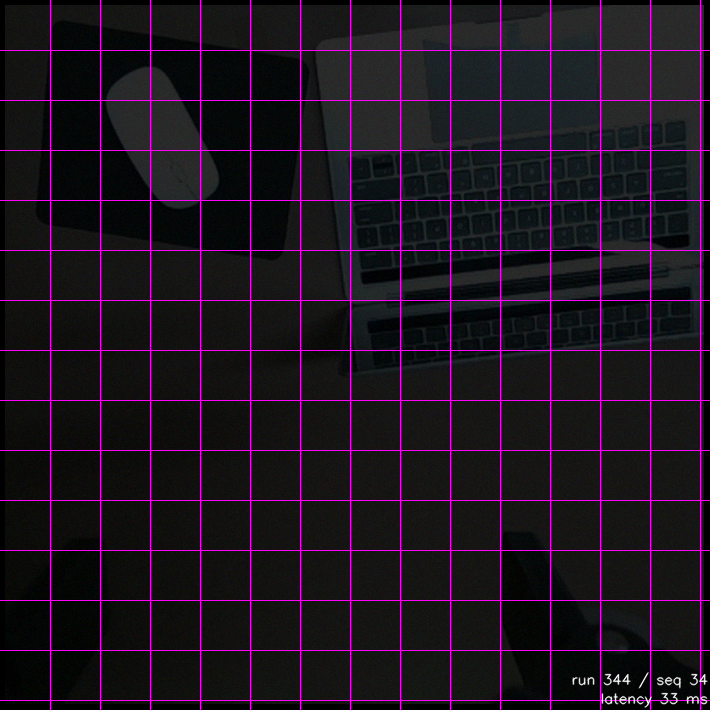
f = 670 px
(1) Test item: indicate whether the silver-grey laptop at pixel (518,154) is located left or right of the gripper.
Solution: Right.
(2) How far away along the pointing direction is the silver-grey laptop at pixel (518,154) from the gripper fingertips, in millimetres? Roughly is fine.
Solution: Around 385mm.
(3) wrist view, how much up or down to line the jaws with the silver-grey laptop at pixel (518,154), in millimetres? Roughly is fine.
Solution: Up: 144mm.
